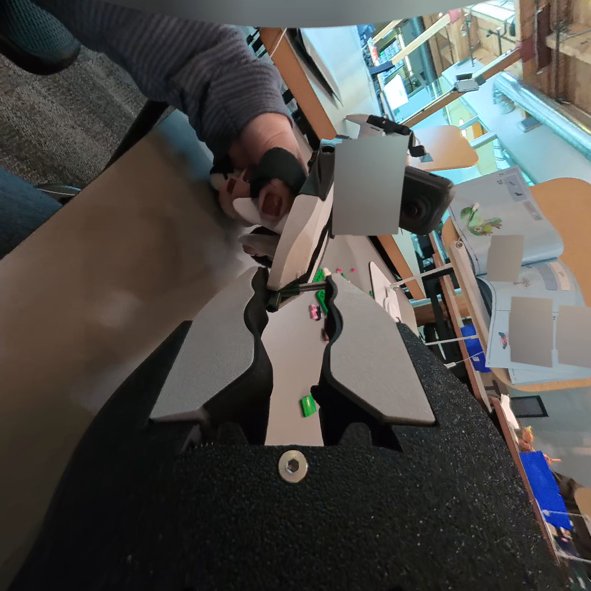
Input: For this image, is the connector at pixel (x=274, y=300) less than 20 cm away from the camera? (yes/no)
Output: Yes.
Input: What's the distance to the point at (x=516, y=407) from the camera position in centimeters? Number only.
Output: 205.5
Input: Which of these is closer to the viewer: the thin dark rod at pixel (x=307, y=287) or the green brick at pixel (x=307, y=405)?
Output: thin dark rod
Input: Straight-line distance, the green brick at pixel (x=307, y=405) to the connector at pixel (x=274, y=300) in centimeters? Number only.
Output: 14.8
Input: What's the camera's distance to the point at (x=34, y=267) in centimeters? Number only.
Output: 11.3
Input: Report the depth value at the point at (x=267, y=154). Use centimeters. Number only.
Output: 14.7
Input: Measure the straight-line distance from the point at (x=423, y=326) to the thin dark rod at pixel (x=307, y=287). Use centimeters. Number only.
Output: 329.4
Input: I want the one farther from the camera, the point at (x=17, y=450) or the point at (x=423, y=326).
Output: point at (x=423, y=326)
